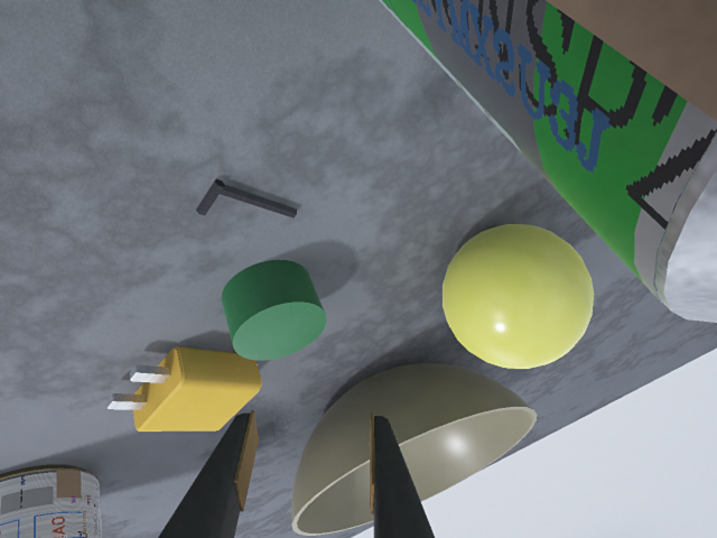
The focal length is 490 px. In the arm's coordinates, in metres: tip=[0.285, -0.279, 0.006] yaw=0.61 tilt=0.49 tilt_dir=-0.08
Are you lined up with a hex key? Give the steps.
Hex key: at (241, 196)
Going straight down, the gripper lands at: (237, 200)
Gap right in the picture ≈ 0.001 m
Gap up in the picture ≈ 0.004 m
Picture right, in the arm's axes = (cos(yaw), sin(yaw)) = (cos(0.61), sin(0.61)) = (0.820, 0.573)
Picture up, in the arm's axes = (-sin(yaw), cos(yaw)) = (-0.573, 0.820)
Move = gap right * picture right + gap up * picture up = 0.001 * (0.820, 0.573) + 0.004 * (-0.573, 0.820) = (-0.001, 0.004) m
Goal = tip + move = (0.285, -0.279) + (-0.001, 0.004) = (0.284, -0.275) m
Distance to move = sqrt((-0.001)^2 + 0.004^2) = 0.004 m
Lined up (within 0.02 m)? 0.004 < 0.02, so yes
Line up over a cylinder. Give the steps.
Cylinder: at (272, 309)
Going straight down, the gripper lands at: (237, 200)
Gap right in the picture ≈ 0.002 m
Gap up in the picture ≈ -0.038 m
Picture right, in the arm's axes = (cos(yaw), sin(yaw)) = (cos(0.61), sin(0.61)) = (0.820, 0.573)
Picture up, in the arm's axes = (-sin(yaw), cos(yaw)) = (-0.573, 0.820)
Move = gap right * picture right + gap up * picture up = 0.002 * (0.820, 0.573) + (-0.038) * (-0.573, 0.820) = (0.023, -0.030) m
Goal = tip + move = (0.285, -0.279) + (0.023, -0.030) = (0.308, -0.309) m
Distance to move = sqrt(0.023^2 + (-0.030)^2) = 0.038 m
Lined up to begin with (within 0.02 m)? 0.038 >= 0.02, so no
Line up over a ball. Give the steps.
Ball: at (518, 296)
Going straight down, the gripper lands at: (237, 200)
Gap right in the picture ≈ 0.095 m
Gap up in the picture ≈ -0.042 m
Picture right, in the arm's axes = (cos(yaw), sin(yaw)) = (cos(0.61), sin(0.61)) = (0.820, 0.573)
Picture up, in the arm's axes = (-sin(yaw), cos(yaw)) = (-0.573, 0.820)
Move = gap right * picture right + gap up * picture up = 0.095 * (0.820, 0.573) + (-0.042) * (-0.573, 0.820) = (0.102, 0.020) m
Goal = tip + move = (0.285, -0.279) + (0.102, 0.020) = (0.387, -0.259) m
Distance to move = sqrt(0.102^2 + 0.020^2) = 0.104 m
Lined up to begin with (within 0.02 m)? 0.104 >= 0.02, so no
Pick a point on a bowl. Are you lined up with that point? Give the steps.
Bowl: at (410, 417)
Going straight down, the gripper lands at: (237, 200)
Gap right in the picture ≈ 0.056 m
Gap up in the picture ≈ -0.129 m
Picture right, in the arm's axes = (cos(yaw), sin(yaw)) = (cos(0.61), sin(0.61)) = (0.820, 0.573)
Picture up, in the arm's axes = (-sin(yaw), cos(yaw)) = (-0.573, 0.820)
Move = gap right * picture right + gap up * picture up = 0.056 * (0.820, 0.573) + (-0.129) * (-0.573, 0.820) = (0.120, -0.074) m
Goal = tip + move = (0.285, -0.279) + (0.120, -0.074) = (0.405, -0.353) m
Distance to move = sqrt(0.120^2 + (-0.074)^2) = 0.141 m
Lined up (within 0.02 m)? 0.141 >= 0.02, so no
